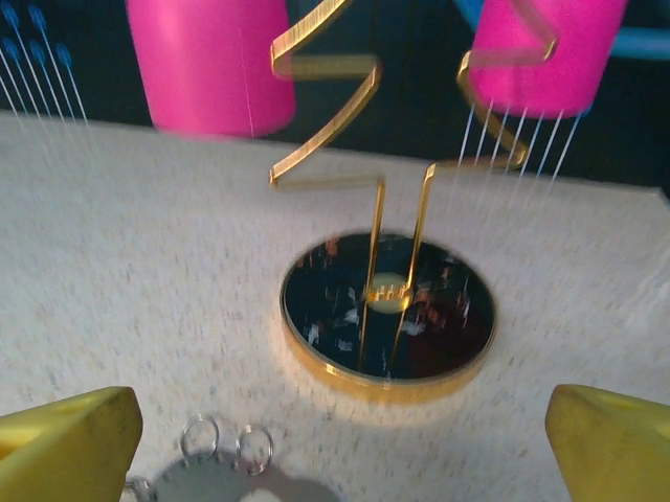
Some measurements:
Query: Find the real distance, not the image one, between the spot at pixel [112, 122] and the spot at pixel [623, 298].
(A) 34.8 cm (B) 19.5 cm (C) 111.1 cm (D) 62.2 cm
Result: (D) 62.2 cm
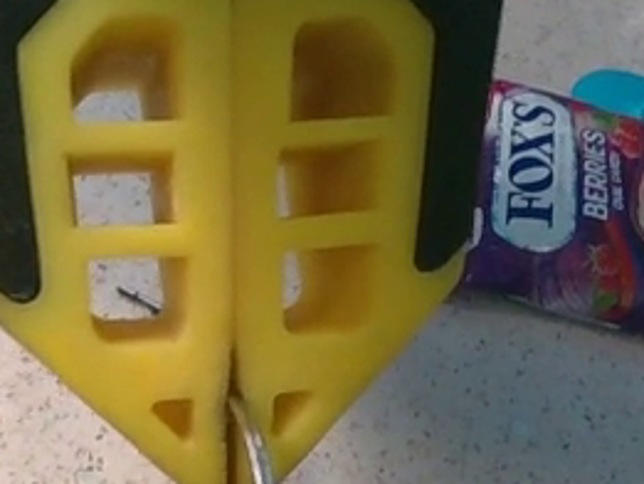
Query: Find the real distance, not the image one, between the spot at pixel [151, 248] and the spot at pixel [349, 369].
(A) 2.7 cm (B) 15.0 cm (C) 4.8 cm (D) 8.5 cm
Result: (A) 2.7 cm
